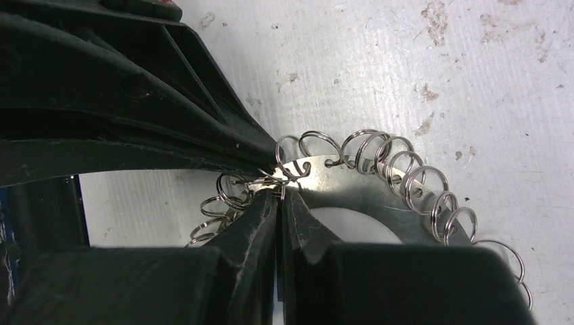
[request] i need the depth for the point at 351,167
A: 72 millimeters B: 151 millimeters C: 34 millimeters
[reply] B: 151 millimeters
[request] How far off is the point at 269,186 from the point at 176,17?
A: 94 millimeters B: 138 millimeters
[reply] A: 94 millimeters
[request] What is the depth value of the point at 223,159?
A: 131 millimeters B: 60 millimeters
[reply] A: 131 millimeters
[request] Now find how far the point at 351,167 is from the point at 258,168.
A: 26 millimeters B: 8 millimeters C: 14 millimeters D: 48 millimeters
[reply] D: 48 millimeters
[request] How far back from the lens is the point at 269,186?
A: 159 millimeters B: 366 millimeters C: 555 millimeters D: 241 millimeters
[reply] A: 159 millimeters
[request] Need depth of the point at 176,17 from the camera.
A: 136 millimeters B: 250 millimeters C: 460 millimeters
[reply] A: 136 millimeters
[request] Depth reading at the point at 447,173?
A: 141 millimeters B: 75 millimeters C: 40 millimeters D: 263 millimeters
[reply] A: 141 millimeters
